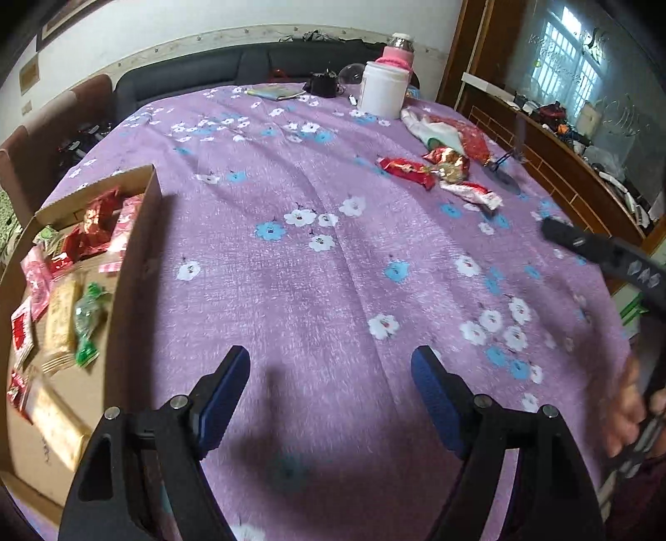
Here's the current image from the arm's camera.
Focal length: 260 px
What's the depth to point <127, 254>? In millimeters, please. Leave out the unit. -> 132
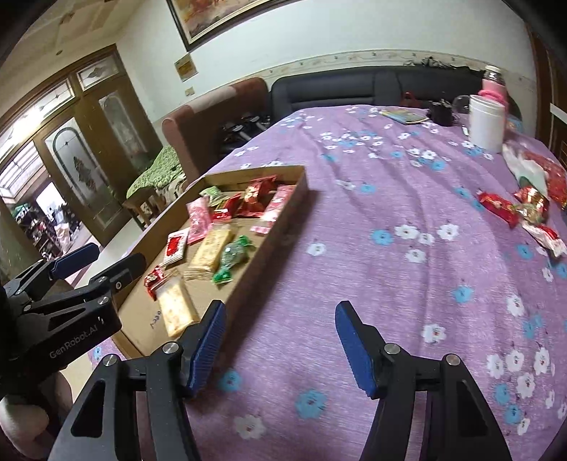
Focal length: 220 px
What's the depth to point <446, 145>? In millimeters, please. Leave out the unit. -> 320
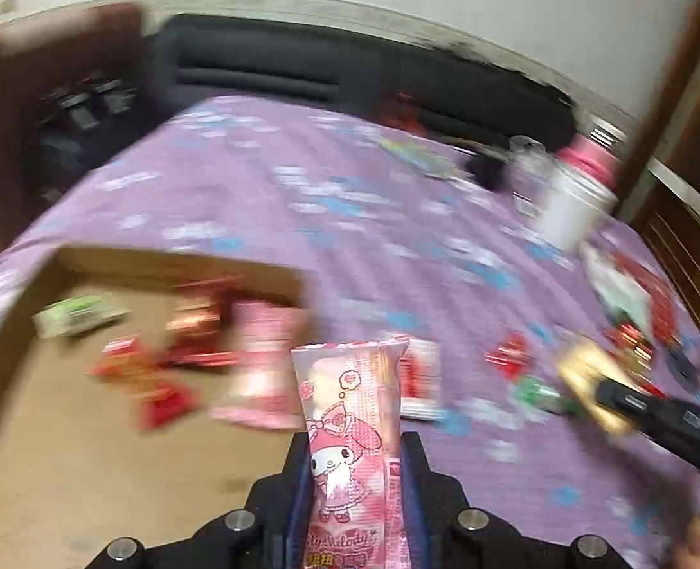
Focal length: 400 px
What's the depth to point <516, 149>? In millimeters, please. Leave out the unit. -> 1412
